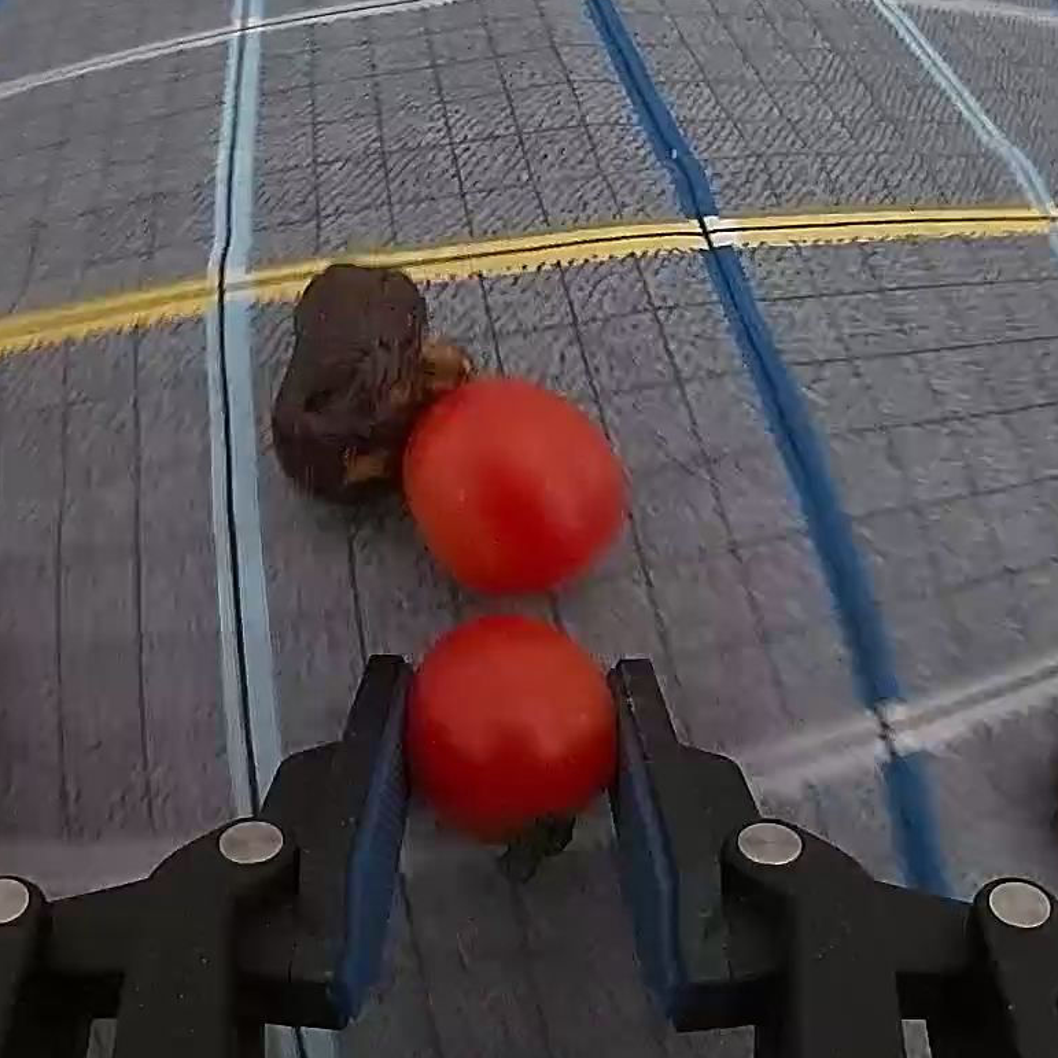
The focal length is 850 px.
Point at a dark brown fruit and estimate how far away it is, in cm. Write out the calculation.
Location: (360, 379)
Endpoints: (287, 472), (416, 290)
Apparent size = sqrt((416 - 287)^2 + (472 - 290)^2) = 223 px
Actual size: about 3.4 cm
Distance from the camera = focal length * actual size / apparent size = 850 * 3.4 / 223 = 13.0 cm
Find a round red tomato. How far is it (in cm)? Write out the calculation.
Location: (512, 483)
Endpoints: (454, 389), (567, 578)
Apparent size = sqrt((567 - 454)^2 + (578 - 389)^2) = 220 px
Actual size: about 3.1 cm
Distance from the camera = focal length * actual size / apparent size = 850 * 3.1 / 220 = 12.0 cm
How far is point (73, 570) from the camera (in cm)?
13.9
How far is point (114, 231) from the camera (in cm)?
17.7
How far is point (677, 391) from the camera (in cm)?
15.7
